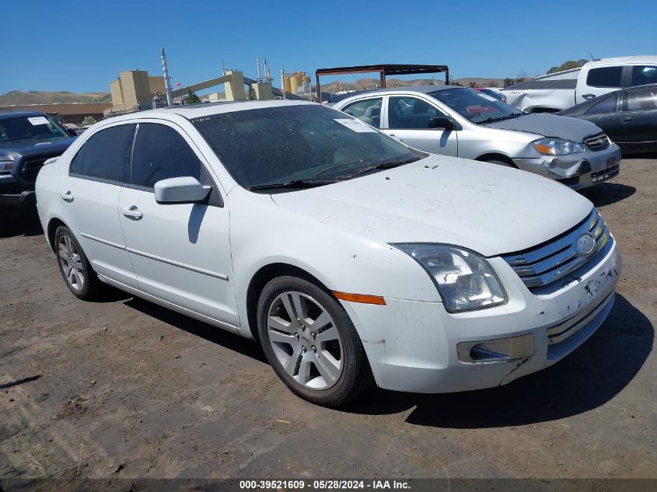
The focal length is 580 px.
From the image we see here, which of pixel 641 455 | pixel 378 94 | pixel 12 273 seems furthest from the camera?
pixel 378 94

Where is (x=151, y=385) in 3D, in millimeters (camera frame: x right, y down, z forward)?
(-1131, 893, 3715)

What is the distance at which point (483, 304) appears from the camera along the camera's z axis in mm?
2699

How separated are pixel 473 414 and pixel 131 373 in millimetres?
2259

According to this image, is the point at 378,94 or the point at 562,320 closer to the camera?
the point at 562,320

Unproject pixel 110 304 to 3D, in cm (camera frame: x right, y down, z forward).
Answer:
(-199, 53, 531)

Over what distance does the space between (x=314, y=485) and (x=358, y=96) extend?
6441 mm

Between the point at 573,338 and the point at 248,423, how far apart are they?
1767 millimetres

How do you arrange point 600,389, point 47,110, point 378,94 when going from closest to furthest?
point 600,389
point 378,94
point 47,110

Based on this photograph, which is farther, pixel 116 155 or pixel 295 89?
pixel 295 89

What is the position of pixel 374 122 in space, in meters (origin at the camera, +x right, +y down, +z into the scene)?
(0.63, -1.71, 8.05)

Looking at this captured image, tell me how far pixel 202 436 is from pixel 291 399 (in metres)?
0.55

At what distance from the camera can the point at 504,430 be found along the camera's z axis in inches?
114

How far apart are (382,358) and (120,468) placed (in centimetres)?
142

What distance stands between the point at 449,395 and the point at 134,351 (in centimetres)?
233

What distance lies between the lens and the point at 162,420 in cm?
329

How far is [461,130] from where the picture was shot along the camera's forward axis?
716 cm

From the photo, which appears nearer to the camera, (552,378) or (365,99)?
(552,378)

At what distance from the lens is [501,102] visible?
8078mm

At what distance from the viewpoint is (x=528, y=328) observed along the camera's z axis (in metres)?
2.68

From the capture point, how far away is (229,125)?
13.0 feet

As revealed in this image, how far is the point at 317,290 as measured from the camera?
2.97 meters

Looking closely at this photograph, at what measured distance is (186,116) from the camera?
4.01 m
